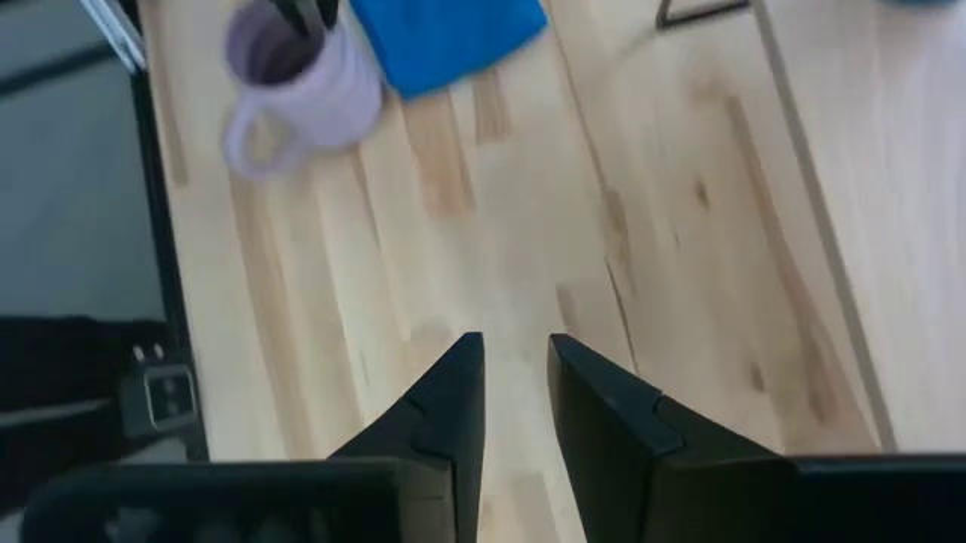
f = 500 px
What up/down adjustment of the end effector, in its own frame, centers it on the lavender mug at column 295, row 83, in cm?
Up by 5.8 cm
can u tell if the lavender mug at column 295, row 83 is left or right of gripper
Left
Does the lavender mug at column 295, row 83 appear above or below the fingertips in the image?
Above
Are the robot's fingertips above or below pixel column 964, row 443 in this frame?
Above
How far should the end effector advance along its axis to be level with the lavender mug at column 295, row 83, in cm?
About 24.9 cm
